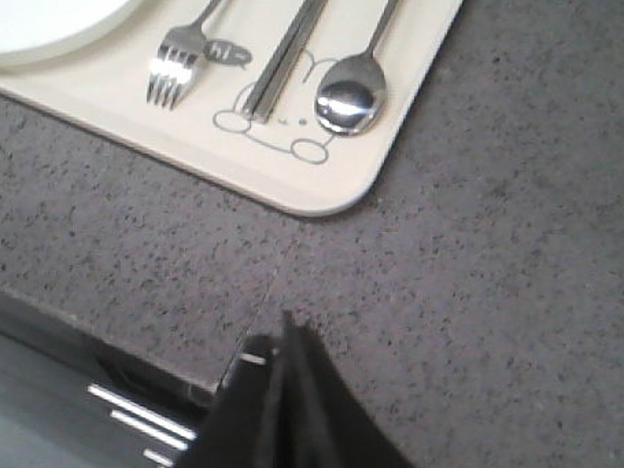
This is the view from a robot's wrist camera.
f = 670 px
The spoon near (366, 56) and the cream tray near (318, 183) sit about 0.080 m from each other.
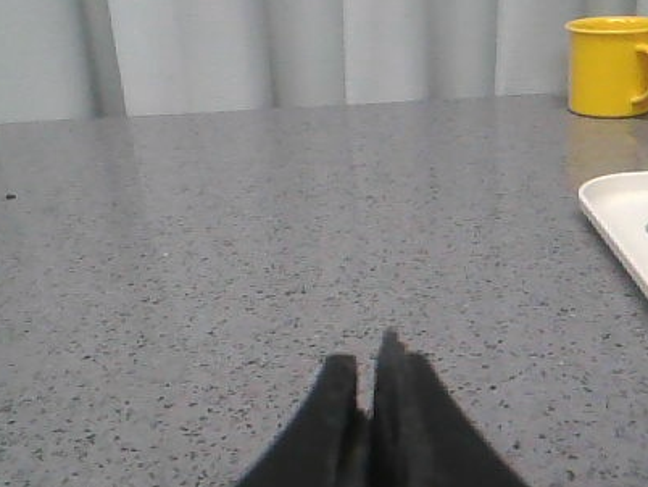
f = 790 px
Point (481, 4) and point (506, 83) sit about 0.073 m from each other.
